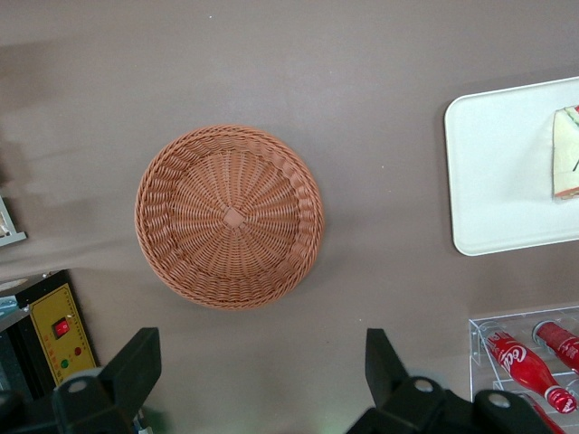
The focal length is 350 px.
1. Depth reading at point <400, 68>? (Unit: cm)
About 54.8 centimetres
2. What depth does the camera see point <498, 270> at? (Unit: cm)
About 61.3 centimetres
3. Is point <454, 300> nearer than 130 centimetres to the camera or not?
Yes
